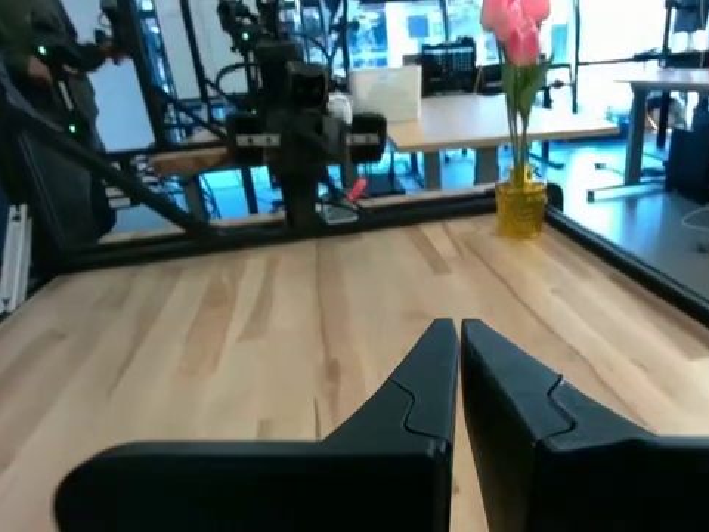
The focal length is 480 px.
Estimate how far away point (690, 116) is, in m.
3.616
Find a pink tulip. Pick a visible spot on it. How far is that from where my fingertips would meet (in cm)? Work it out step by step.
Where the fingertips would meet: at (467, 343), depth ≈ 10.9 cm
Pink tulip: at (523, 49), depth ≈ 48.6 cm
Ahead = object depth − fingertip depth = 48.6 − 10.9 = 37.7 cm
Right of the fingertips ≈ 9.4 cm
Down from the fingertips ≈ -23.4 cm
Total distance = √(ahead² + right² + down²) = √(37.7² + 9.4² + (-23.4)²) = 45.4 cm
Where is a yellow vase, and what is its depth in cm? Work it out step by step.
Pixel: (520, 197)
Opposite edges: (520, 169), (520, 238)
Size in the image = 238 − 169 = 69 px
Physical size ≈ 9.8 cm
Distance from the camera = focal length × physical size / size in the image = 480 × 9.8 / 69 = 68.2 cm
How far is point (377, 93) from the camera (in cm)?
204.3
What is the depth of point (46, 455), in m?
0.353
